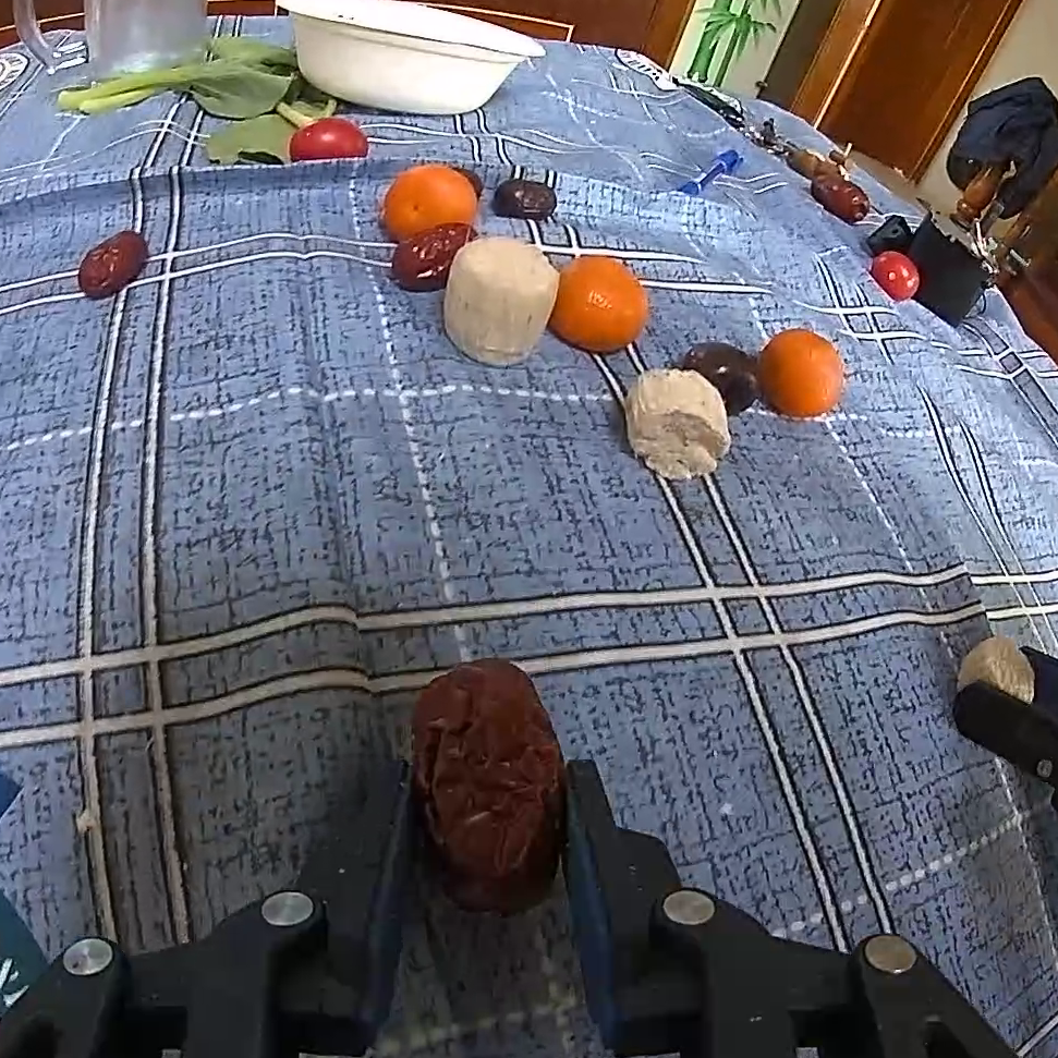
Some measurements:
Length of the wrinkled red date?
Options: 4 in | 15 in | 7 in | 2 in
Answer:
2 in
From where the camera stands, is the wrinkled red date or the white bowl closer?
Options: the white bowl | the wrinkled red date
Answer:
the wrinkled red date
Can you estimate how wide the wrinkled red date actually is? Report lengths in inches. Roughly is fine.
Answer:
1 in.
